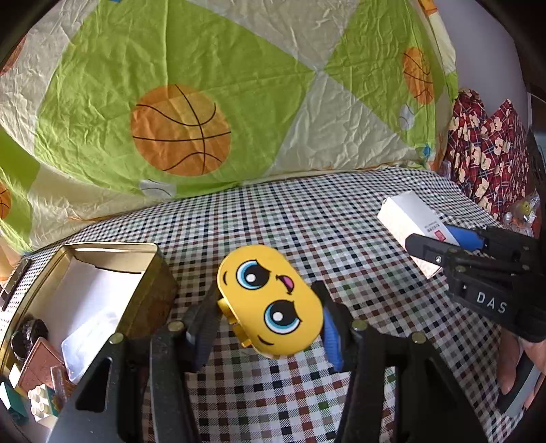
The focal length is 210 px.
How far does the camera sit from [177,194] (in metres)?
0.350

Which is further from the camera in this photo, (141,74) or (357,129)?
(357,129)

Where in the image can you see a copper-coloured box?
(41, 365)

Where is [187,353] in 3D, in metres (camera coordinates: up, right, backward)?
(-0.047, -0.031, -0.067)

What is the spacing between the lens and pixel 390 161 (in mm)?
410

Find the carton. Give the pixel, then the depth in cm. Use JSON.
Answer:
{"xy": [406, 218], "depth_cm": 14.5}

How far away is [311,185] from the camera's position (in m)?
0.371

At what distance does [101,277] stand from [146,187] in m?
0.179

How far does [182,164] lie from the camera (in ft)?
0.985

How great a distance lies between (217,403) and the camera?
0.107 metres

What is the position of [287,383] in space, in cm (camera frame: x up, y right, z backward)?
(-10.6, 1.4, -11.9)

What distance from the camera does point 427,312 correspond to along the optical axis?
0.144 metres

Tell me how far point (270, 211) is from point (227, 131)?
0.143 meters

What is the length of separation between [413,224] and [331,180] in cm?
25.8

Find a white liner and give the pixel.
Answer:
(92,303)

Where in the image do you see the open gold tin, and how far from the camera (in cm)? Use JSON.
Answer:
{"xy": [149, 272], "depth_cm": 15.1}

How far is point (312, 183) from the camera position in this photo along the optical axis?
37.5cm

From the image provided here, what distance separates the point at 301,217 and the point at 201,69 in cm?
27.0

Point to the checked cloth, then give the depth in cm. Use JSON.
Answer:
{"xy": [306, 221], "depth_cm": 28.0}

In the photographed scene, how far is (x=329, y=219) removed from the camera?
28.2cm

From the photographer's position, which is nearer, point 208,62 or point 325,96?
point 208,62

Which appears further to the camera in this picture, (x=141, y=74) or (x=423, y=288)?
(x=141, y=74)
